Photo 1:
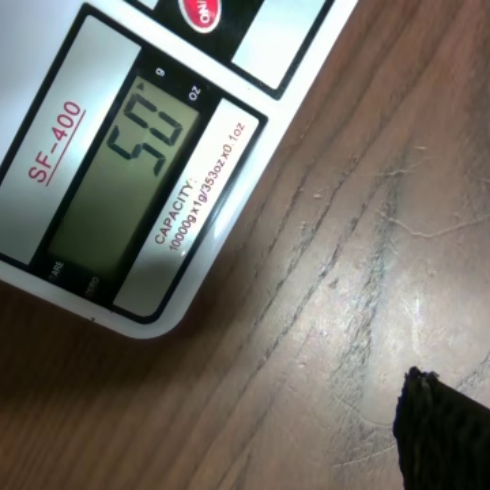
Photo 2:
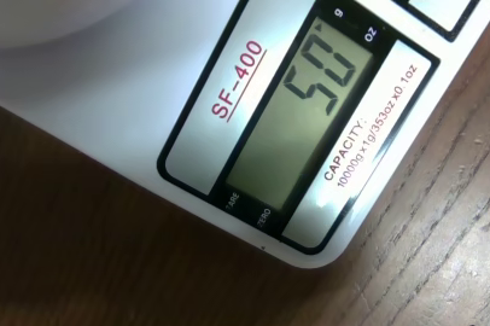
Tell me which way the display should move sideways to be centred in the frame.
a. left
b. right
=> a
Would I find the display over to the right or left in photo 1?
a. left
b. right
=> a
